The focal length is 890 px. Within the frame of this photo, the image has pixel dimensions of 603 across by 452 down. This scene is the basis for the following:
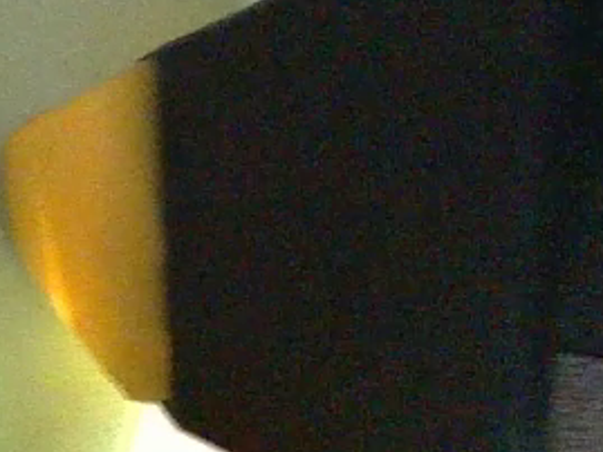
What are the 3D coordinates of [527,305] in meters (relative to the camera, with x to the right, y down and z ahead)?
(0.016, 0.006, 0.066)

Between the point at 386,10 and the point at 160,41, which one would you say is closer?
the point at 386,10

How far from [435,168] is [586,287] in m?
0.015

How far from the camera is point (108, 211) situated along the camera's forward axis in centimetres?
8.3

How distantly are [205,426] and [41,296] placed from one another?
4.0 centimetres

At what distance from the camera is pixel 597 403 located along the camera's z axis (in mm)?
73

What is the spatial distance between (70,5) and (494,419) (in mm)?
81

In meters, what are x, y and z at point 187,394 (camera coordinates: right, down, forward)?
(-0.011, 0.016, 0.084)

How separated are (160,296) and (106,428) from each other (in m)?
0.044

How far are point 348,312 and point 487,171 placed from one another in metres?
0.016

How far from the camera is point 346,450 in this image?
0.076 metres

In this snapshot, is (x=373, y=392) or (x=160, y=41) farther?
(x=160, y=41)

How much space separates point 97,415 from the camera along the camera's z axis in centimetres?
11.8

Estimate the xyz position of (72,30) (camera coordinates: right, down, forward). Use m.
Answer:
(-0.031, -0.027, 0.118)

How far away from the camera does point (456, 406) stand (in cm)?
7.0

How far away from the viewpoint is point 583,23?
0.066m

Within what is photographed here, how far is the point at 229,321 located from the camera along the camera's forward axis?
0.260 ft

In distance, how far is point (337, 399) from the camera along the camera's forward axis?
7.5 cm

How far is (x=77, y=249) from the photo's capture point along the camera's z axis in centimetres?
9.2

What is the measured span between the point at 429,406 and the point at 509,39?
2.8 centimetres
